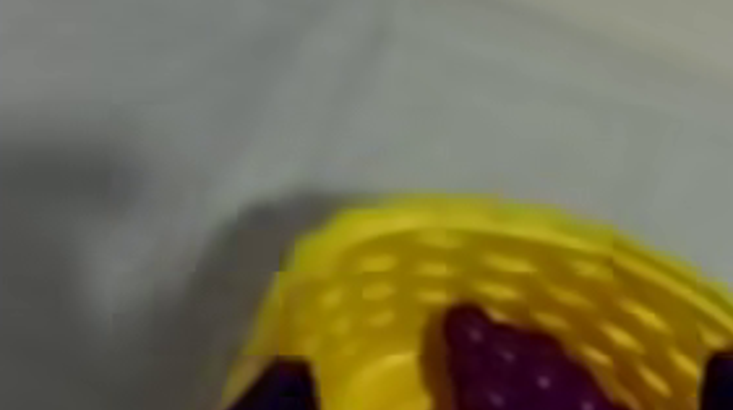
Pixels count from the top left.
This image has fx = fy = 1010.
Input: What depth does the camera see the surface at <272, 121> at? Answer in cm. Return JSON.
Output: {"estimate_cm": 45.0}
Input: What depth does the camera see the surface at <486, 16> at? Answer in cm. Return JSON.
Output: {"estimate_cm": 47.5}
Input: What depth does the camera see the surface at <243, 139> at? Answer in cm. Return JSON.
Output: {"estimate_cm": 44.6}
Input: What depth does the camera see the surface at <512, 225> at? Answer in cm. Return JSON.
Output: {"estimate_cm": 35.8}
